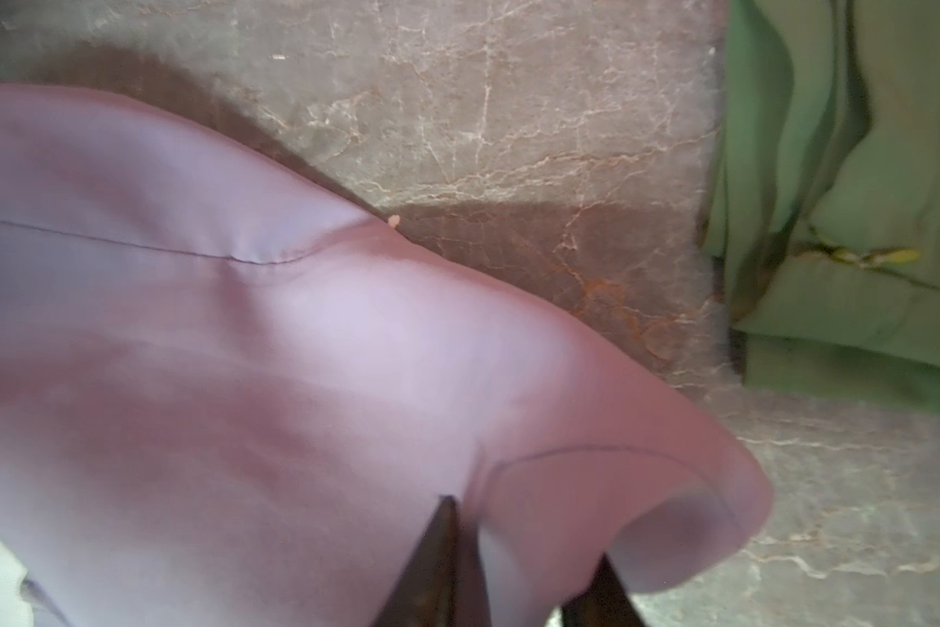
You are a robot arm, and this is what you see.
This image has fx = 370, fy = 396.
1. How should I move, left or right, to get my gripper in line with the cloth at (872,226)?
Right!
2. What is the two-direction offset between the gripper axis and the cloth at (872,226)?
Shift 11.2 cm right and 5.9 cm up.
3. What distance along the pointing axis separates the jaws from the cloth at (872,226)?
About 5.0 cm, forward only.
